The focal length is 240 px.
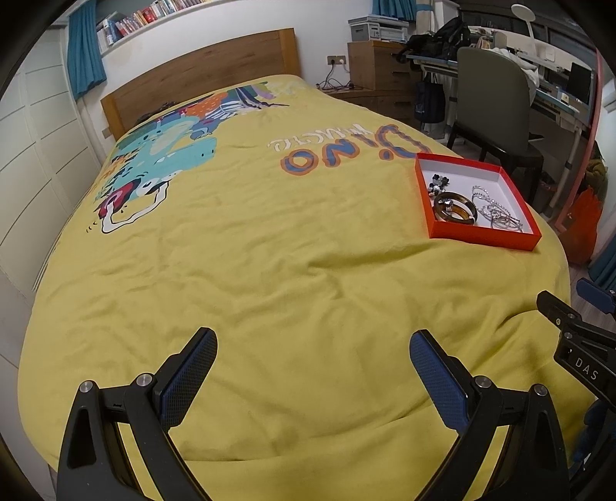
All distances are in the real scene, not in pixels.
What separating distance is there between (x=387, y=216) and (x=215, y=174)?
15.60 inches

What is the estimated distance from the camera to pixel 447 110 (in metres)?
1.395

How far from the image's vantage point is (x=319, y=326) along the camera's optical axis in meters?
0.240

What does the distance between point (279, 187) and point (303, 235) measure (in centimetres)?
14.1

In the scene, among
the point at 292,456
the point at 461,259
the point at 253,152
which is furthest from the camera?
the point at 253,152

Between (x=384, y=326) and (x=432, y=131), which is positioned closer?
(x=384, y=326)

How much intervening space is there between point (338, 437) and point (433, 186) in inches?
16.03

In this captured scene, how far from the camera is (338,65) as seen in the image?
148.4cm

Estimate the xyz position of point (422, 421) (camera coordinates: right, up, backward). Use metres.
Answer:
(0.104, -0.151, -0.171)

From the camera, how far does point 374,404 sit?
7.40 inches

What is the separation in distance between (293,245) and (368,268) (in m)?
0.104

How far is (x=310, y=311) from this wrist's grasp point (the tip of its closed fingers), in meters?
0.125

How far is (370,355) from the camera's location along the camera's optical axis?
0.214 m

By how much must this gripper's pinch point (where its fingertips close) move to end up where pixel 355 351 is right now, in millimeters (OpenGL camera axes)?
(42, -51, -87)

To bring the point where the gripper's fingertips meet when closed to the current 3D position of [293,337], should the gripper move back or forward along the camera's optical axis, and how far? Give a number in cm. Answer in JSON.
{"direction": "forward", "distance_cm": 10.5}

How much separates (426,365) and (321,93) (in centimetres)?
142.0

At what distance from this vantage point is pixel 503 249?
0.901 ft

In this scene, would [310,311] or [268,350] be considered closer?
[268,350]

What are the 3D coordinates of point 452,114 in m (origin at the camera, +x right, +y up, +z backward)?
(1.119, 1.189, -1.389)

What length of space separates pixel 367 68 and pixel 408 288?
1.871 m

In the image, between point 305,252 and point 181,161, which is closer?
point 305,252

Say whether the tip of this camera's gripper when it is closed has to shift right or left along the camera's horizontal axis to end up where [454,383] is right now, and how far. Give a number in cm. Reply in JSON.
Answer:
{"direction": "right", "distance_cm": 4.8}

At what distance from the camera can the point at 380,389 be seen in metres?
0.195

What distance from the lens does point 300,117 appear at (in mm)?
746

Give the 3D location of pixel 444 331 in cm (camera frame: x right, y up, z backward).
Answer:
(13.9, -7.3, -21.6)

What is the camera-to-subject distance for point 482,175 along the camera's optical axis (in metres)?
0.384

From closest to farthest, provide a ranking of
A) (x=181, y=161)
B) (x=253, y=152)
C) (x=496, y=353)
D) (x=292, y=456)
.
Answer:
(x=292, y=456) → (x=496, y=353) → (x=253, y=152) → (x=181, y=161)
